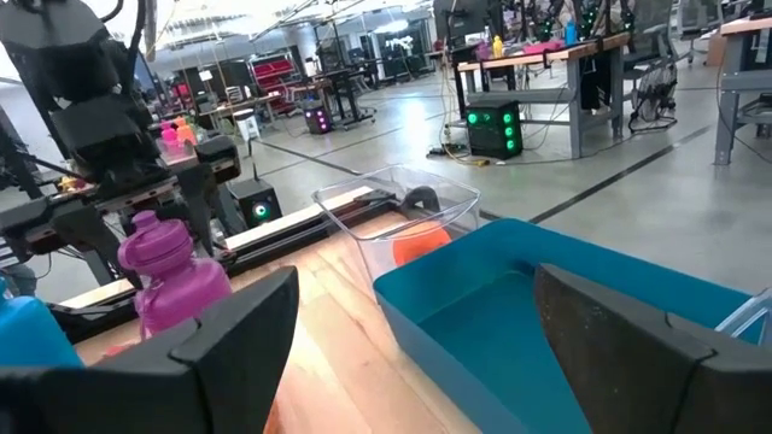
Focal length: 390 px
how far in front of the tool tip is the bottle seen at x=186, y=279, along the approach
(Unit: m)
Around 0.180m to go.
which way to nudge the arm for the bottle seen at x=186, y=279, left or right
Should be left.
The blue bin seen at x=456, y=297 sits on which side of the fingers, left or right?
Should be right.
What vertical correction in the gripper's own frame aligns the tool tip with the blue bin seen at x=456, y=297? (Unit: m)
Move 0.182m down.
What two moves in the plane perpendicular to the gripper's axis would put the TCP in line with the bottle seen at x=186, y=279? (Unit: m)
Shift 0.171m left and 0.104m down.
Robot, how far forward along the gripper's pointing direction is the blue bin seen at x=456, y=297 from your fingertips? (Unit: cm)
Roughly 27.6cm ahead of the tips.
